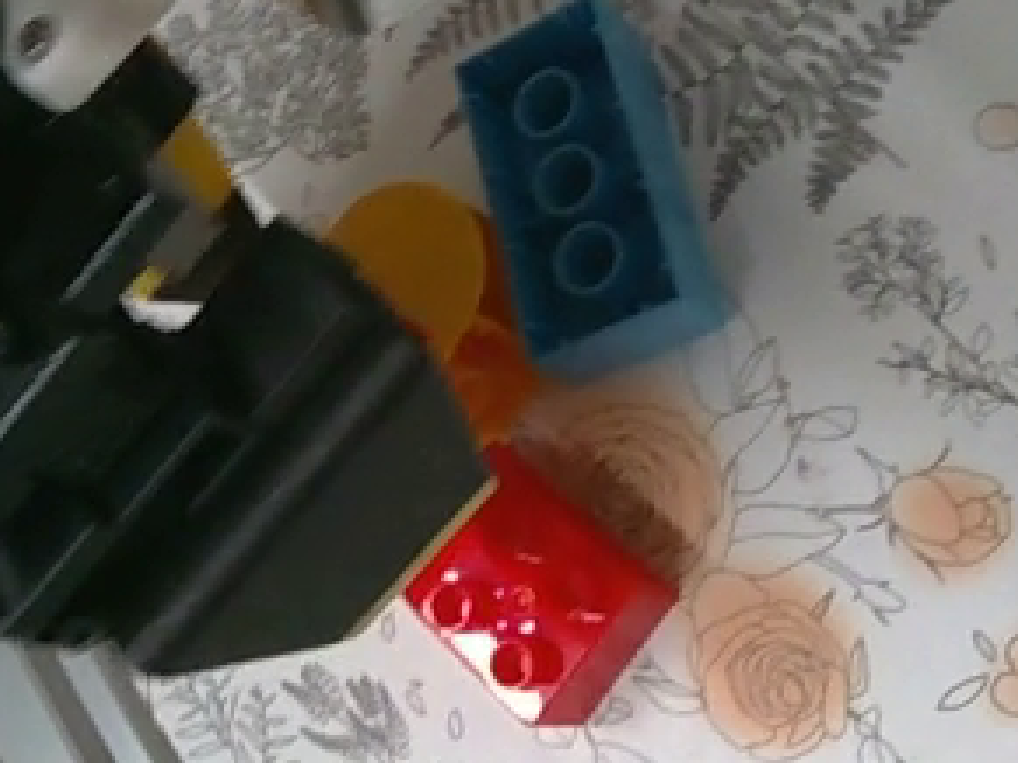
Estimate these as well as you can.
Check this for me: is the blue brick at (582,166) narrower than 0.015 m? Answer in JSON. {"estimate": false}
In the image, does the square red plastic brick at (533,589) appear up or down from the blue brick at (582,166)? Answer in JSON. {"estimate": "down"}
